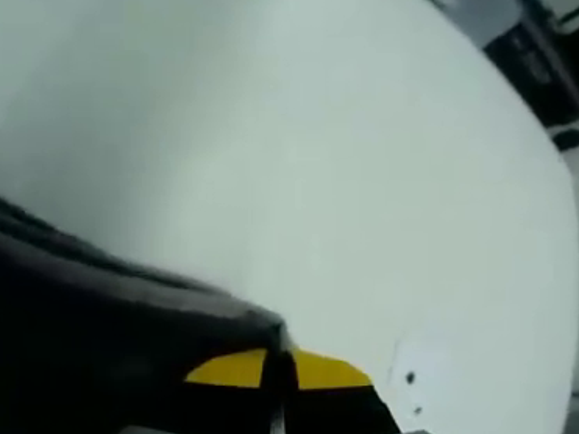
1. Compared with the spot at (x=384, y=100), is the spot at (x=99, y=256) farther from the camera? Answer in JSON.
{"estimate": false}
2. Tell me the distance between the camera and the spot at (x=458, y=94). Use cm. Answer in JSON.
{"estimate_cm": 34.3}
3. Is the spot at (x=13, y=249) or the spot at (x=211, y=242) the nearer one? Answer in JSON.
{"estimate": "spot at (x=13, y=249)"}
4. Guess how far the spot at (x=21, y=152) is from the lens. Use cm. Answer in JSON.
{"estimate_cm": 12.9}
